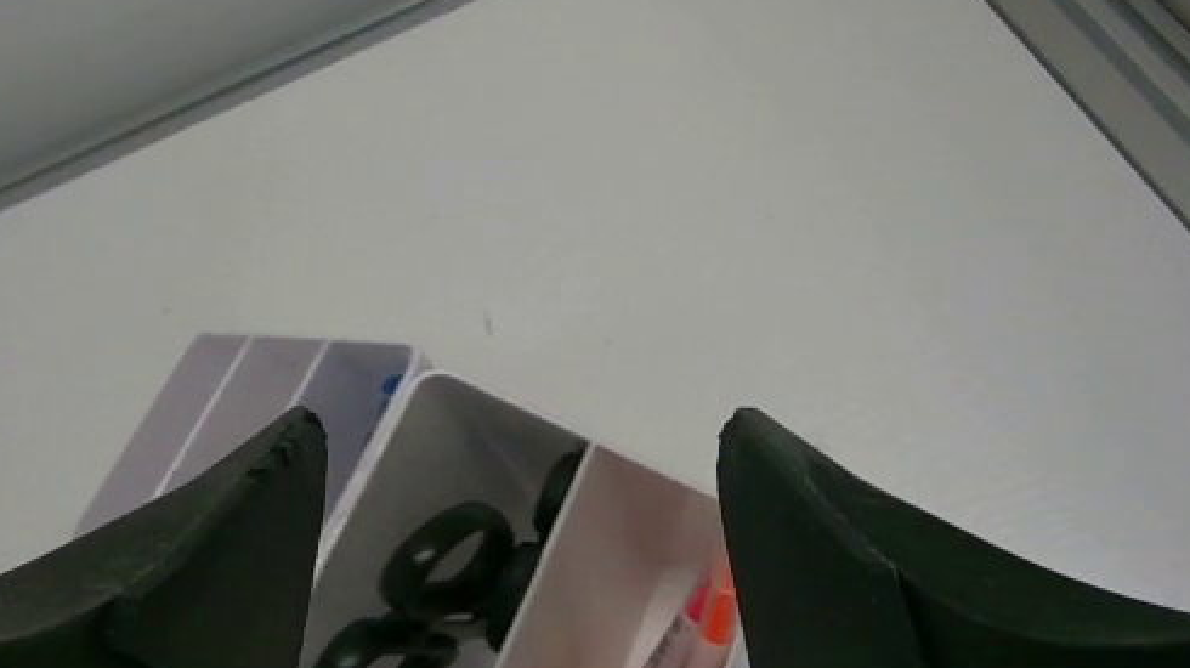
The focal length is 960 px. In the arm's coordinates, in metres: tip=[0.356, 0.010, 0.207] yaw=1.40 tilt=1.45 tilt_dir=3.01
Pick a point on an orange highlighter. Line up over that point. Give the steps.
Orange highlighter: at (720, 623)
Going straight down, the gripper lands at: (680, 641)
Offset right in the image ≈ 0.012 m
Offset up in the image ≈ 0.001 m
Image right, in the arm's axes = (cos(yaw), sin(yaw)) = (cos(1.40), sin(1.40)) = (0.170, 0.985)
Image up, in the arm's axes = (-sin(yaw), cos(yaw)) = (-0.985, 0.170)
Move = offset right * image right + offset up * image up = 0.012 * (0.170, 0.985) + 0.001 * (-0.985, 0.170) = (0.001, 0.012) m
New position = tip + move = (0.356, 0.010) + (0.001, 0.012) = (0.357, 0.022) m
Distance to move = sqrt(0.001^2 + 0.012^2) = 0.012 m
Lined up before moving (within 0.02 m)? 0.012 < 0.02, so yes
